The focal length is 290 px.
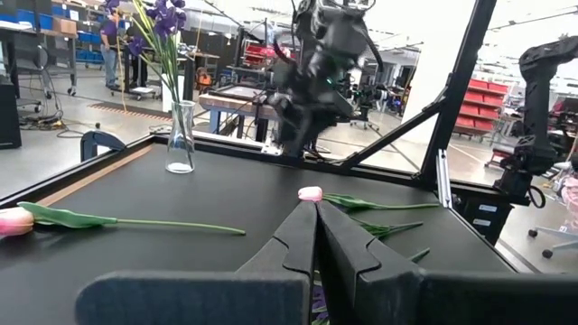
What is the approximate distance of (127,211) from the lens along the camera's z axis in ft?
1.46

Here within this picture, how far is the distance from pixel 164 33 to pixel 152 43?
0.129 feet

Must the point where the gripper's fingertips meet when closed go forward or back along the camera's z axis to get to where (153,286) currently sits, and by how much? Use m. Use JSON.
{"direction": "back", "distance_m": 0.074}

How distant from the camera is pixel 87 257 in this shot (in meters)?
0.34

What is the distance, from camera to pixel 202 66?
4.50 metres

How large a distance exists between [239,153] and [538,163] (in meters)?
0.77

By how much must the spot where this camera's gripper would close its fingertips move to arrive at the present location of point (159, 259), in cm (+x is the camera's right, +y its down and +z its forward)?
(-17.1, 9.6, 24.6)

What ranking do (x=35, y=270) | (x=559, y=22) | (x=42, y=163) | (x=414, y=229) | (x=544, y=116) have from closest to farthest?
(x=35, y=270), (x=414, y=229), (x=544, y=116), (x=42, y=163), (x=559, y=22)

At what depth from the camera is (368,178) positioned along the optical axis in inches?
30.52

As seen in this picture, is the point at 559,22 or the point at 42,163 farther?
the point at 559,22

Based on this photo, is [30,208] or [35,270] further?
[30,208]

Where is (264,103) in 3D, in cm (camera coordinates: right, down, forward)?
(-16.6, -38.3, 181.8)

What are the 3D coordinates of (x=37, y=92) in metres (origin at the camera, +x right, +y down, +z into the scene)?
(-3.687, -1.057, 4.214)

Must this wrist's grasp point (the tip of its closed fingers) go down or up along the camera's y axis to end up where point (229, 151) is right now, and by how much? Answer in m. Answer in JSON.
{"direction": "up", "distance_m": 0.055}

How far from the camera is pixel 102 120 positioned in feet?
12.46

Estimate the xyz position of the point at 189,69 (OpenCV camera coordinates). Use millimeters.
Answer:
(-1494, -1399, 4285)

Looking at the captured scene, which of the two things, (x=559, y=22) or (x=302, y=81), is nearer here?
(x=302, y=81)

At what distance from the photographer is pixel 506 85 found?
444.1cm

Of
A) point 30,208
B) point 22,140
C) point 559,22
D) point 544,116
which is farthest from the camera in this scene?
point 559,22

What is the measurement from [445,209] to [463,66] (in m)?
0.34

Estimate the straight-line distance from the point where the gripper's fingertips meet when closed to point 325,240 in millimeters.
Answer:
25

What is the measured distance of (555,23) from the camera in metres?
3.99

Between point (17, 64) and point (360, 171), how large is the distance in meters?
4.61

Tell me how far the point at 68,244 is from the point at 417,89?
15.002ft

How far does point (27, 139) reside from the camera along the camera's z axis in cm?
300.0

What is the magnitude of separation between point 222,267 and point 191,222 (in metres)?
0.11

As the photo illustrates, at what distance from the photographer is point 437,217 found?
2.009 feet
